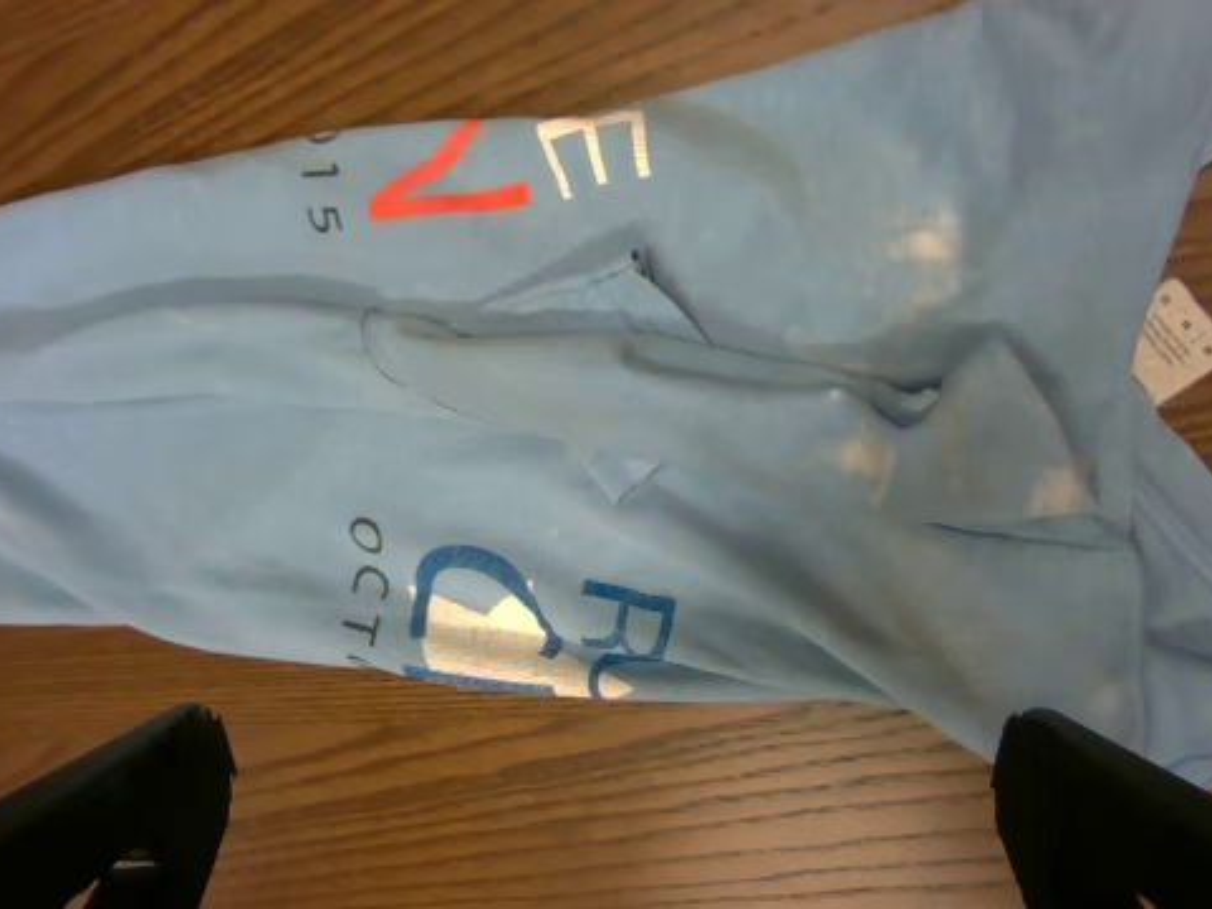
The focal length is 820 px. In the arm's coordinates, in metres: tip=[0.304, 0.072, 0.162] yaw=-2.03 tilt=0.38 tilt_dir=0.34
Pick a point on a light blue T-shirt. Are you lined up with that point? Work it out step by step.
Light blue T-shirt: pixel (622, 402)
Going straight down, the gripper lands at: (762, 483)
Offset right in the picture: about -0.041 m
Offset up in the picture: about 0.023 m
Picture right, in the arm's axes = (cos(yaw), sin(yaw)) = (cos(-2.03), sin(-2.03)) = (-0.443, -0.896)
Picture up, in the arm's axes = (-sin(yaw), cos(yaw)) = (0.896, -0.443)
Move = offset right * picture right + offset up * picture up = -0.041 * (-0.443, -0.896) + 0.023 * (0.896, -0.443) = (0.039, 0.027) m
Goal = tip + move = (0.304, 0.072) + (0.039, 0.027) = (0.343, 0.099) m
Length of the move = sqrt(0.039^2 + 0.027^2) = 0.047 m
Lined up (within 0.02 m)? 0.047 >= 0.02, so no
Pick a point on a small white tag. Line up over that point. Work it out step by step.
Small white tag: pixel (1182, 349)
Going straight down, the gripper lands at: (762, 483)
Offset right in the picture: about 0.110 m
Offset up in the picture: about 0.041 m
Picture right, in the arm's axes = (cos(yaw), sin(yaw)) = (cos(-2.03), sin(-2.03)) = (-0.443, -0.896)
Picture up, in the arm's axes = (-sin(yaw), cos(yaw)) = (0.896, -0.443)
Move = offset right * picture right + offset up * picture up = 0.110 * (-0.443, -0.896) + 0.041 * (0.896, -0.443) = (-0.012, -0.117) m
Goal = tip + move = (0.304, 0.072) + (-0.012, -0.117) = (0.292, -0.045) m
Length of the move = sqrt((-0.012)^2 + (-0.117)^2) = 0.118 m
Lined up before moving (within 0.02 m)? 0.118 >= 0.02, so no
